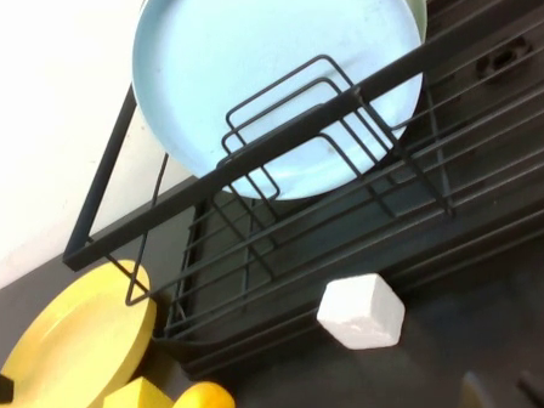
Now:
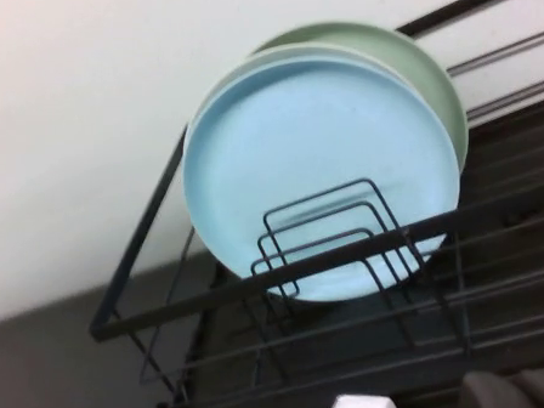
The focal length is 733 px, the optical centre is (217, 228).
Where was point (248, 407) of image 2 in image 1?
[242, 314]
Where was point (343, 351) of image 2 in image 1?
[329, 240]
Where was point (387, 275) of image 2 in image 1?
[358, 152]
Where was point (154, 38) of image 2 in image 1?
out of view
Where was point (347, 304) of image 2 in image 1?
[329, 195]
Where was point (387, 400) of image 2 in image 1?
[376, 276]
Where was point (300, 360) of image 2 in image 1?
[288, 258]
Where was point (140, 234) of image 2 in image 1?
[105, 161]
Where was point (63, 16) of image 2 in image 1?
out of view
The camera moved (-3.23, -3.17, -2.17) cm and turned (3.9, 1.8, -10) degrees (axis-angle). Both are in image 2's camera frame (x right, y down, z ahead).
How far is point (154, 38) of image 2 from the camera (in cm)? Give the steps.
In image 1: out of view, so can't triangulate
Estimated depth ≈ 65.3 cm
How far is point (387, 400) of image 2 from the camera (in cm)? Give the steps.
In image 1: (376, 276)
Lens distortion: small
Without the rotation = (376, 276) rotated by (-3.9, -1.8, 10) degrees = (338, 351)
Shift in x = 338 - 387 = -49 px
Pixels from centre = 338 - 217 = 121 px
Depth = (focal length × move right - pixels from centre × move ahead) / shift = (733 × (-3.23) - 121 × (-2.17)) / (-49) = (-2367.59 - (-262.57)) / (-49) = -2105.02 / (-49) = 43.0 cm
